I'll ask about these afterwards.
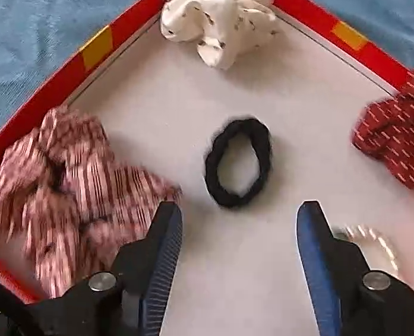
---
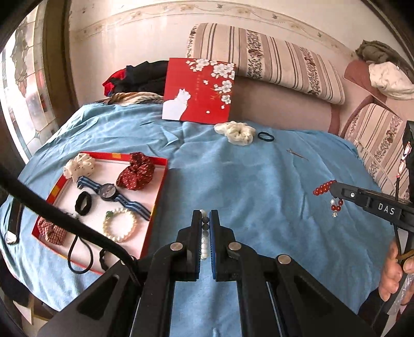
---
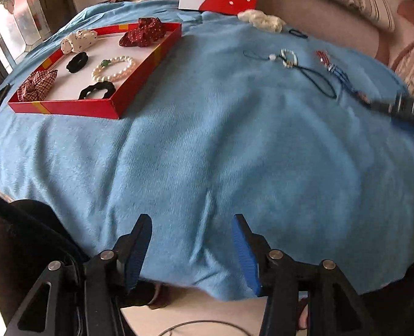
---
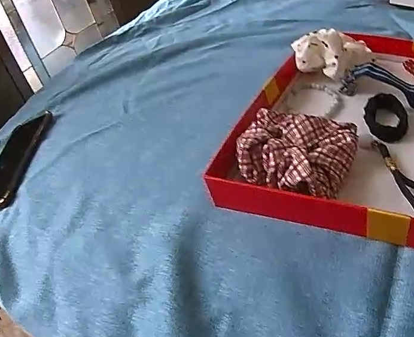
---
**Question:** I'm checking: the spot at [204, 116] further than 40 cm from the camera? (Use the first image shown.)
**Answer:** no

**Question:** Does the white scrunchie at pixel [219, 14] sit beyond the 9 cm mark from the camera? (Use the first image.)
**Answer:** yes

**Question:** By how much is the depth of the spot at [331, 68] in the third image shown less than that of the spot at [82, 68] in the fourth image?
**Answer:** 32.4 cm

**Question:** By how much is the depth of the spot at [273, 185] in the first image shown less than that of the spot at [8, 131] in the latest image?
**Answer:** 32.8 cm

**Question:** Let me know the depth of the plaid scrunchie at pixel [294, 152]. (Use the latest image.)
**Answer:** 22.6 cm

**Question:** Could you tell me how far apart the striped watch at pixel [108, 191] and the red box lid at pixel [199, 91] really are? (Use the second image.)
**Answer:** 42.1 cm

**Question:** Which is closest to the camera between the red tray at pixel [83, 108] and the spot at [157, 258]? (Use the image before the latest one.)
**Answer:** the spot at [157, 258]

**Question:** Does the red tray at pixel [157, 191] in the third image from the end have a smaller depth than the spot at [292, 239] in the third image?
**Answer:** no

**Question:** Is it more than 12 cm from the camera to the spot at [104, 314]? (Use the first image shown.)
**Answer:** no

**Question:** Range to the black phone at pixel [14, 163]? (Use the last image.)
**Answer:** 41.3 cm

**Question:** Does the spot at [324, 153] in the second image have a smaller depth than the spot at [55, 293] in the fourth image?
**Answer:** no

